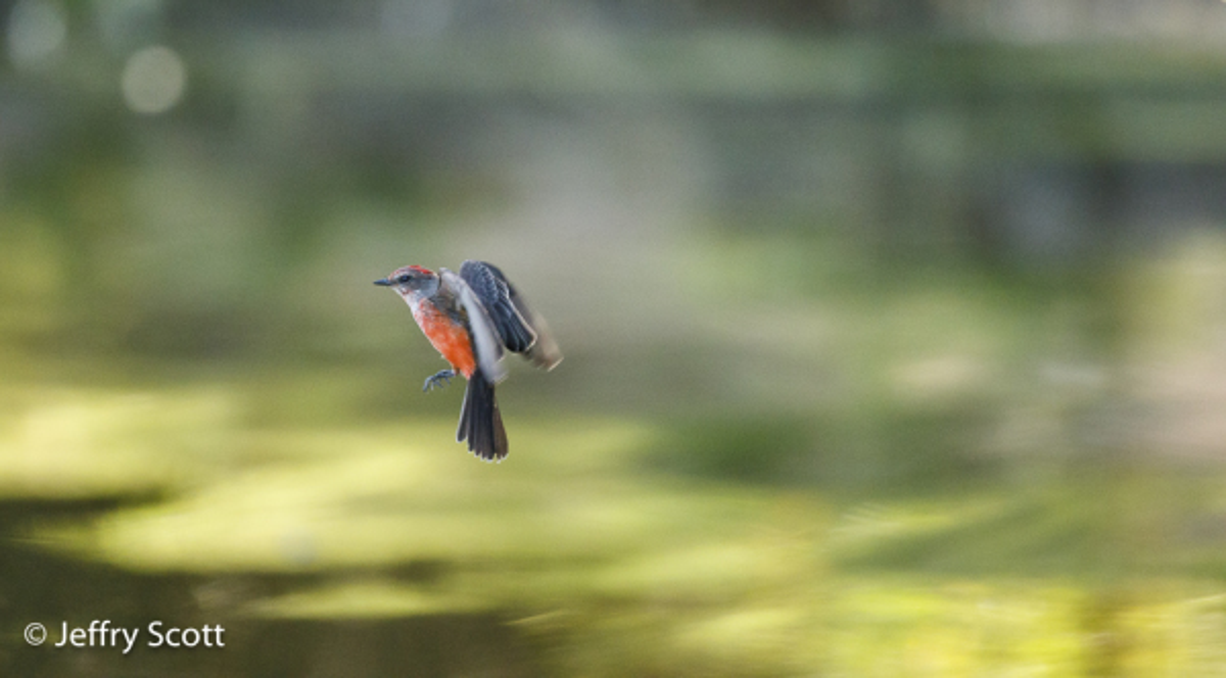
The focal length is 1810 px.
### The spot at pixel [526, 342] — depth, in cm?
115.5

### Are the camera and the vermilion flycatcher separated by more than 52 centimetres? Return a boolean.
True

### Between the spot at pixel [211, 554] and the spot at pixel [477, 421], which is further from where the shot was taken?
spot at pixel [211, 554]

